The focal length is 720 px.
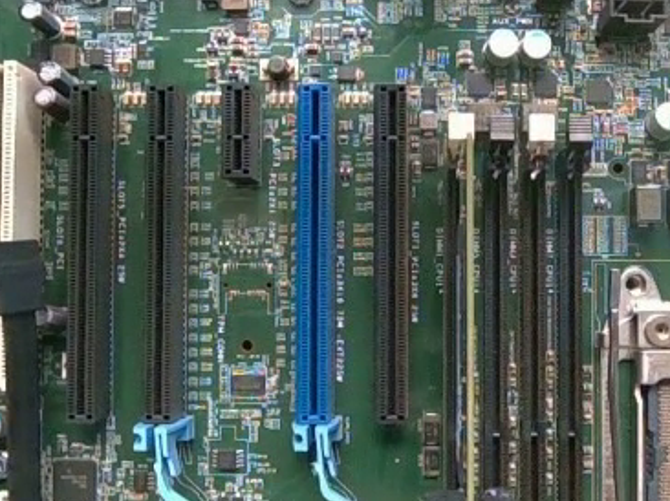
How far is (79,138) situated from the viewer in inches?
8.01

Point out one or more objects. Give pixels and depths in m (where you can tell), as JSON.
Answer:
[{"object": "motherboard", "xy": [264, 44], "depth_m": 0.208}, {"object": "ram", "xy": [471, 339]}]

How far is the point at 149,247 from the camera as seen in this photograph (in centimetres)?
20.5

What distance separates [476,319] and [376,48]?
81 millimetres

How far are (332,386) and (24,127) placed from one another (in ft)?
0.351

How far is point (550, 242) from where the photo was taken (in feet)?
0.637

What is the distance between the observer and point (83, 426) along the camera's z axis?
206 mm

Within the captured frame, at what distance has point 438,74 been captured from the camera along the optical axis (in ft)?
0.662

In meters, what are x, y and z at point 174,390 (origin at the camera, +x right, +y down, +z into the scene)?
(-0.043, 0.038, 0.200)

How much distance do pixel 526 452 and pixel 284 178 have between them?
0.101 m

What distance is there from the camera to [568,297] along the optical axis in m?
0.192

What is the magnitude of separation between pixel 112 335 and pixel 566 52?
149 millimetres

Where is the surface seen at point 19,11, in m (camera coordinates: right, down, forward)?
(-0.088, -0.067, 0.216)

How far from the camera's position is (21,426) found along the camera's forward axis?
0.197 metres

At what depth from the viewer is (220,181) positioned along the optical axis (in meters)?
0.207
